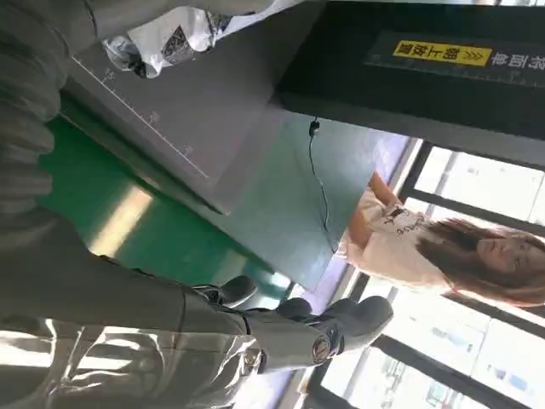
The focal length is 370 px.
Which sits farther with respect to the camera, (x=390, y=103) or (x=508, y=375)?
(x=508, y=375)

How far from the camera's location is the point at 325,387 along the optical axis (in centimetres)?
294.7

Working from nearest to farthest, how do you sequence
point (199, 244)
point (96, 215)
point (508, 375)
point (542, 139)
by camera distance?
point (542, 139)
point (96, 215)
point (199, 244)
point (508, 375)

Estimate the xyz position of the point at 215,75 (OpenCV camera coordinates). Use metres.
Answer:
(-0.053, -0.123, 0.358)

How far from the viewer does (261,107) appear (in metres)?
0.424

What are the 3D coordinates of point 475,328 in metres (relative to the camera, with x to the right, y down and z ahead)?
(1.563, 0.957, 2.685)

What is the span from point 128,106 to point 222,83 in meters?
0.103

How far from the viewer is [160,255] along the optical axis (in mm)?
447

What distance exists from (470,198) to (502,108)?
3238mm

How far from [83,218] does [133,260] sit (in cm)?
8.1

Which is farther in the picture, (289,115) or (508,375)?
(508,375)

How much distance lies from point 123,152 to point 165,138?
0.043 m

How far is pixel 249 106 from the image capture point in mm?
408

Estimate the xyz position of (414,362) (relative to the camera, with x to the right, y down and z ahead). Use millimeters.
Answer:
(1088, 1215, 2719)

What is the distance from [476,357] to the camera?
8.469 feet

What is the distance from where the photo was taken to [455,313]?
281.1 cm

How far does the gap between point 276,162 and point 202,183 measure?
0.140 metres

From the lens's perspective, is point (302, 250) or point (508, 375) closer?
point (302, 250)

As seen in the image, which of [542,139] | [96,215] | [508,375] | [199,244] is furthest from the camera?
[508,375]

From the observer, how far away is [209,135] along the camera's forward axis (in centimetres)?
37.5

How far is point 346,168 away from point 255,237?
0.257 meters

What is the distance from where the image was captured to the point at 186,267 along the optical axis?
49.0 centimetres

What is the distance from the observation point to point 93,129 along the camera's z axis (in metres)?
0.322
